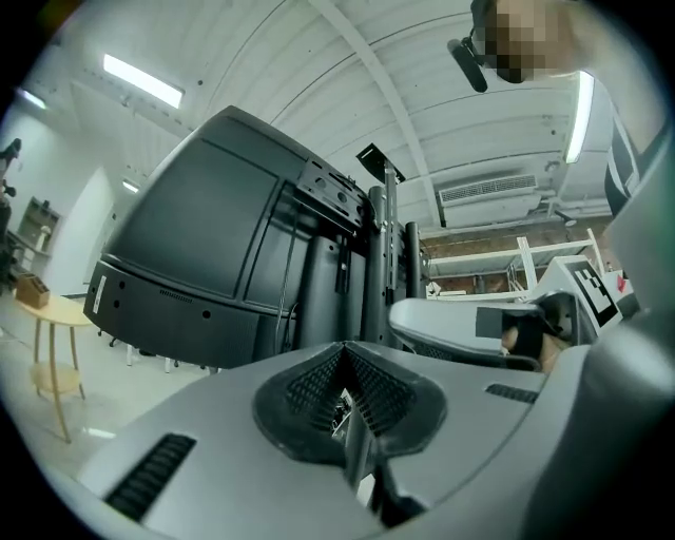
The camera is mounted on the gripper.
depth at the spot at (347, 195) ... 0.4m
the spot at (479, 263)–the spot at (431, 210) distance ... 1.0m
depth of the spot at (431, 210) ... 2.1m
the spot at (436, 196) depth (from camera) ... 2.0m
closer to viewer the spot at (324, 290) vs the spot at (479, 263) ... The spot at (324, 290)
